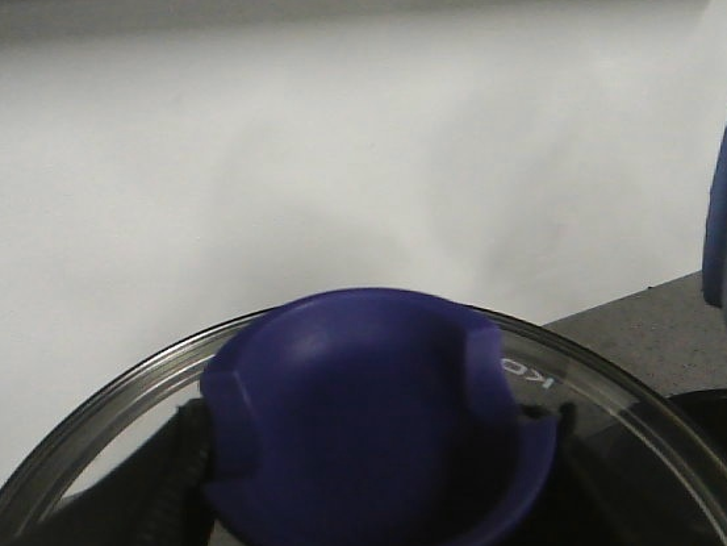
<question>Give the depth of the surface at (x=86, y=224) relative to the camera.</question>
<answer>0.305 metres</answer>
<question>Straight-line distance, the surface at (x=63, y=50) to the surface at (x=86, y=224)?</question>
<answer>0.079 metres</answer>
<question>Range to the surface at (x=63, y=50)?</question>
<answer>0.263 metres</answer>
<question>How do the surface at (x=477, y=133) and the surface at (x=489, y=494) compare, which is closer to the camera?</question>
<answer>The surface at (x=489, y=494)</answer>
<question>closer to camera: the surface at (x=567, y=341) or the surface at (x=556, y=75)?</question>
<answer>The surface at (x=567, y=341)</answer>
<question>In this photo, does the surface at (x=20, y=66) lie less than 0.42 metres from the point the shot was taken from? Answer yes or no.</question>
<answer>Yes</answer>
